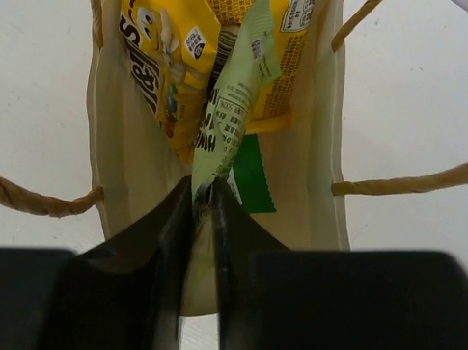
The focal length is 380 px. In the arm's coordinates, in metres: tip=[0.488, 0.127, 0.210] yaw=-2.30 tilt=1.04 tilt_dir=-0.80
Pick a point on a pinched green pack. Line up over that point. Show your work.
Pinched green pack: pixel (234, 95)
Where the gripper would land: (203, 186)
Offset right in the picture ≈ 0.007 m
Offset up in the picture ≈ 0.029 m
Picture right, in the arm's axes = (cos(yaw), sin(yaw)) = (cos(-2.30), sin(-2.30)) = (-0.666, -0.746)
Picture up, in the arm's axes = (-sin(yaw), cos(yaw)) = (0.746, -0.666)
Move = offset right · picture right + offset up · picture up = 0.007 · (-0.666, -0.746) + 0.029 · (0.746, -0.666) = (0.017, -0.025) m
New position = tip + move = (0.488, 0.127) + (0.017, -0.025) = (0.505, 0.102) m
Distance to move = √(0.017² + (-0.025)²) = 0.030 m
Lined up to begin with (within 0.02 m)? 0.030 ≥ 0.02, so no
